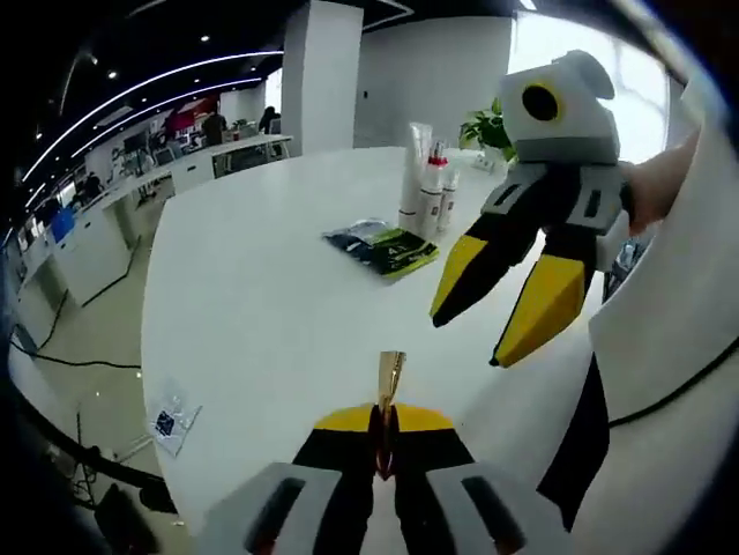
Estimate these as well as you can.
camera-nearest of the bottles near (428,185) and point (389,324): point (389,324)
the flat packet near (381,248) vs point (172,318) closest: point (172,318)
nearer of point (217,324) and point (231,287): point (217,324)
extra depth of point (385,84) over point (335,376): 221 centimetres
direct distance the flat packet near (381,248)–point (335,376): 21 centimetres
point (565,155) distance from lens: 10 centimetres
